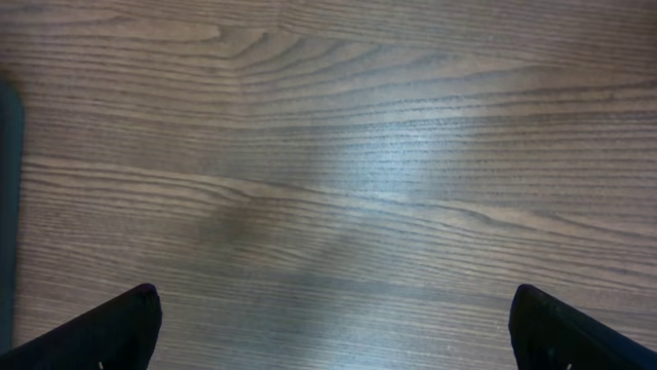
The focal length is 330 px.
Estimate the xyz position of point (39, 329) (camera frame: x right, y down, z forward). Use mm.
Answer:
(-241, 118, 273)

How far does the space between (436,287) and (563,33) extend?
233 mm

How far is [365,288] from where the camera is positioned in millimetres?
270

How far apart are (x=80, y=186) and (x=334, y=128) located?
215 millimetres

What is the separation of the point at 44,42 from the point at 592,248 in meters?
0.482

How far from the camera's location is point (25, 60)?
0.274m

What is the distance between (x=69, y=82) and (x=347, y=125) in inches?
9.19

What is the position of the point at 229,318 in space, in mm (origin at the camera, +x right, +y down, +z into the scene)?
(-83, 107, 271)

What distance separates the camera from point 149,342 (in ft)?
0.293

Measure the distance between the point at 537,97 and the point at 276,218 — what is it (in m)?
0.235

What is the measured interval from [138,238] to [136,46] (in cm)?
15.9

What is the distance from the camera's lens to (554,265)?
0.269 m

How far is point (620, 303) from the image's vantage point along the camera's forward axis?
269 millimetres

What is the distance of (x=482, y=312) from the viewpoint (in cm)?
26.9

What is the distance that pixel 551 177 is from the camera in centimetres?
27.0

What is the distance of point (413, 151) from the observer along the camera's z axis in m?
0.271

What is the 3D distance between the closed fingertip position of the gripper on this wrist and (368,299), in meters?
0.187

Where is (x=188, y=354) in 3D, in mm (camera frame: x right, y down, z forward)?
(-117, 137, 271)

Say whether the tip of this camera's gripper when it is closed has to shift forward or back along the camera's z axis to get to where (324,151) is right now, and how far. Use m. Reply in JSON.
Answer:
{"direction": "forward", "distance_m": 0.176}

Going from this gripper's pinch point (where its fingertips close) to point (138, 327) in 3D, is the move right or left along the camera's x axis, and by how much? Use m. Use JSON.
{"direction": "left", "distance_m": 0.048}

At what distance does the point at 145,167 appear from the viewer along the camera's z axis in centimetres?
27.2

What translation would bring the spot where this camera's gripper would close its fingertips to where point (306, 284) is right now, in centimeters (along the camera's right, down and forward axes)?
(-1.9, 4.5, 17.5)
